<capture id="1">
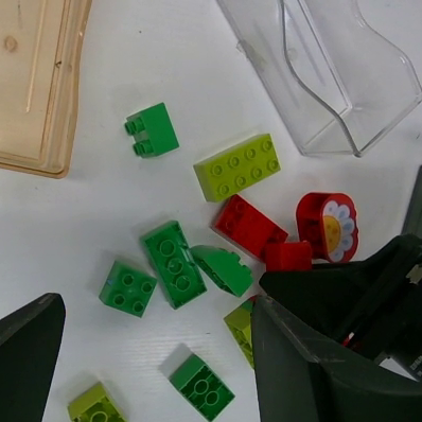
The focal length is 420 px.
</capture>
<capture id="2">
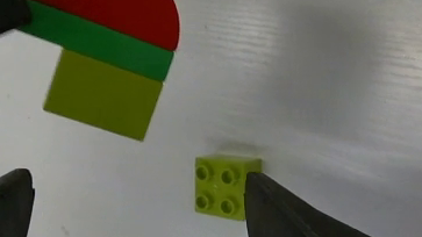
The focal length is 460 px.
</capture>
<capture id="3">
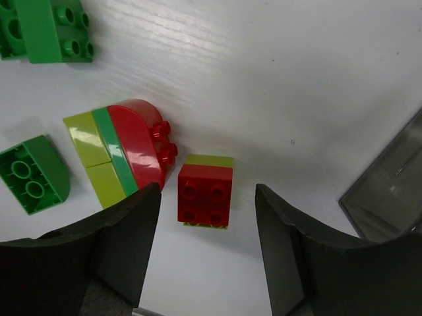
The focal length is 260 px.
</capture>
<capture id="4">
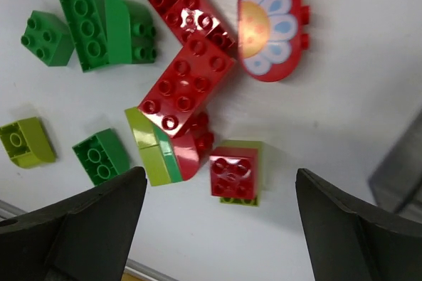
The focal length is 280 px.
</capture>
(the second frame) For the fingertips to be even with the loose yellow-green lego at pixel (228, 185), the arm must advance 48 mm.
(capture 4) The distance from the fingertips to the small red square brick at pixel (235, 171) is 40 mm.
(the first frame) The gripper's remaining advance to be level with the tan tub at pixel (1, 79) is 176 mm.
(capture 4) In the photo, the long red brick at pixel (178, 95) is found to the left of the gripper.
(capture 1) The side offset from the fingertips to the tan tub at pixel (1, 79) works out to 101 mm to the left.
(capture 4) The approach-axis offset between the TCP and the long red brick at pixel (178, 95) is 55 mm.
